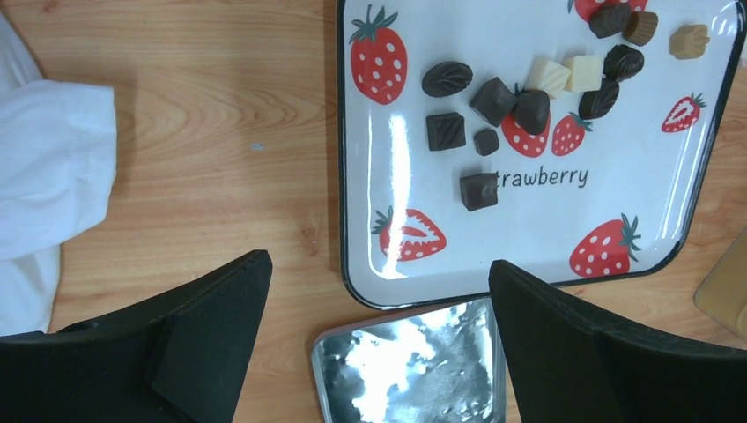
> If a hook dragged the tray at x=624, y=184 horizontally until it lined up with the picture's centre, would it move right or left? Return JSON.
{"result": "left"}
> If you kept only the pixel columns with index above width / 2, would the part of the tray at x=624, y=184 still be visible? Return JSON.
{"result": "yes"}
